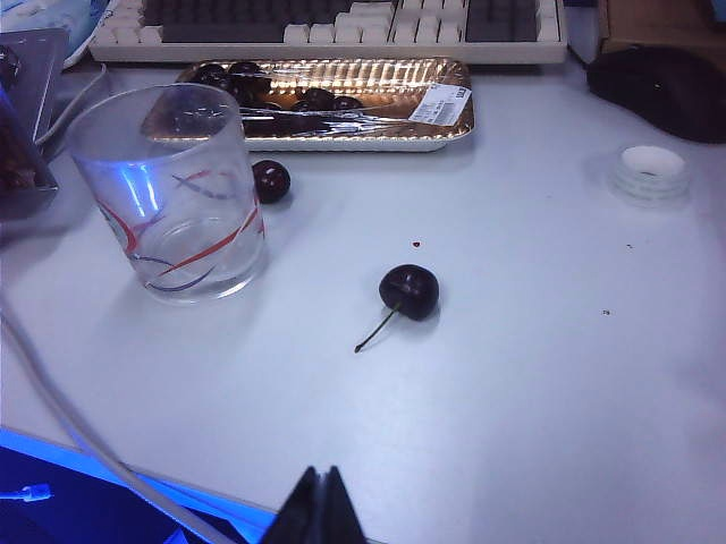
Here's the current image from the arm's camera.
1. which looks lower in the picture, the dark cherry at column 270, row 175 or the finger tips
The finger tips are lower in the picture.
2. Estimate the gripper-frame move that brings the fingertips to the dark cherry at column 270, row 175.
Shift 6.0 cm left, 3.9 cm down and 25.0 cm forward.
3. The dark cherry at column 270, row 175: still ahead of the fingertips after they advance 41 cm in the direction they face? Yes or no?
no
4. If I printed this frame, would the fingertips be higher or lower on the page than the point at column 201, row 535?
The fingertips are higher in the frame.
